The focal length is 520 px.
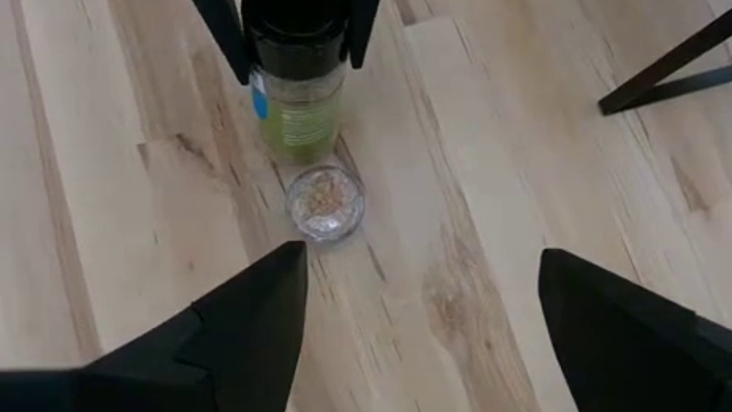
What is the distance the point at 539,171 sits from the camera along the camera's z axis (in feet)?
1.05

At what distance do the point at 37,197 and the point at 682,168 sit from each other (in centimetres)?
39.6

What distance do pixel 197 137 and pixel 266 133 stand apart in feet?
0.22

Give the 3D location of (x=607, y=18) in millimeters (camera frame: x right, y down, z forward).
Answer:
(166, -129, 340)

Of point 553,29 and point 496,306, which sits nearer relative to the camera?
point 496,306

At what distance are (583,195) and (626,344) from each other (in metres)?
0.27

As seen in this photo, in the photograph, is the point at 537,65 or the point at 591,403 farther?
the point at 537,65

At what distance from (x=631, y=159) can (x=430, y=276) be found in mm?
154

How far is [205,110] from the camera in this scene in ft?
1.01

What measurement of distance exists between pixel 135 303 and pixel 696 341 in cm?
28.5

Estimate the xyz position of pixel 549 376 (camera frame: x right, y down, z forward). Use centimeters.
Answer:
(10.8, 10.0, 30.3)

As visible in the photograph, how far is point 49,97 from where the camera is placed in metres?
0.30

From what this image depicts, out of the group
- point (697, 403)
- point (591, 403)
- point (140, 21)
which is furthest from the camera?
point (140, 21)

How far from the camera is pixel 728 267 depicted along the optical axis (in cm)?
32.2

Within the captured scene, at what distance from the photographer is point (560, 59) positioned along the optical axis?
0.33m

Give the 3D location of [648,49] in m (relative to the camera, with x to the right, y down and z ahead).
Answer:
(0.194, -0.107, 0.340)

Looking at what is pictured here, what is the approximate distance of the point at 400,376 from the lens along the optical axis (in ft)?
0.97

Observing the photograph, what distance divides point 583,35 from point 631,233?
13.5 centimetres

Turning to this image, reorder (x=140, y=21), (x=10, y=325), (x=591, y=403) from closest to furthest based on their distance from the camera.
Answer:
(x=591, y=403) → (x=10, y=325) → (x=140, y=21)

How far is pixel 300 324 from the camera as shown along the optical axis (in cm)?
10.0

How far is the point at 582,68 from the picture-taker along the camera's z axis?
1.093ft

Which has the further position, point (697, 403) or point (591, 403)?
point (591, 403)

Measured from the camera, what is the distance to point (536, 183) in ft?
1.05
